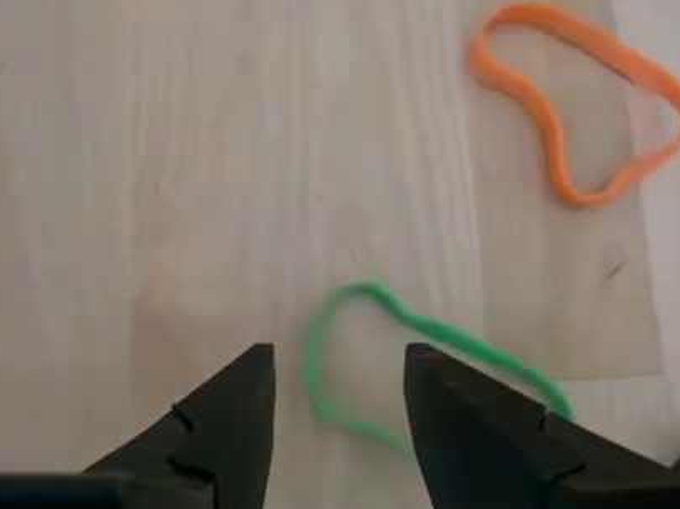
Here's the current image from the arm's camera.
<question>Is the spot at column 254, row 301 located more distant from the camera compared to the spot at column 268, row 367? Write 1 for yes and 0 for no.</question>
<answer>1</answer>
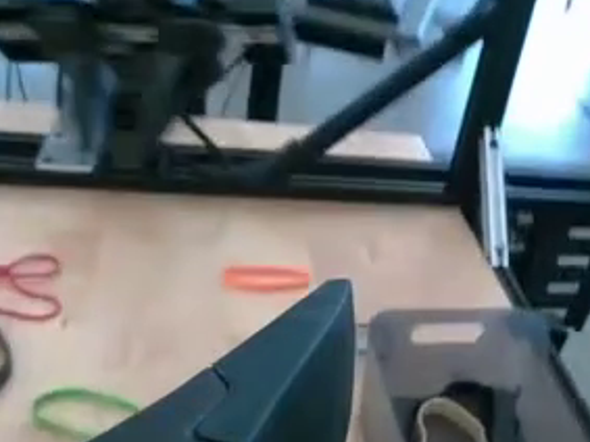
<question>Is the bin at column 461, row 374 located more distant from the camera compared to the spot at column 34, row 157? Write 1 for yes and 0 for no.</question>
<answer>0</answer>
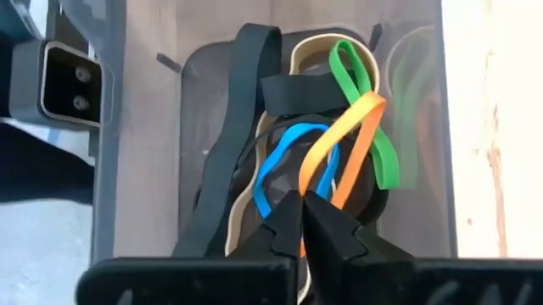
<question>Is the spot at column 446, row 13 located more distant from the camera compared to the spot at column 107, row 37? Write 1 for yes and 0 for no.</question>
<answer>0</answer>
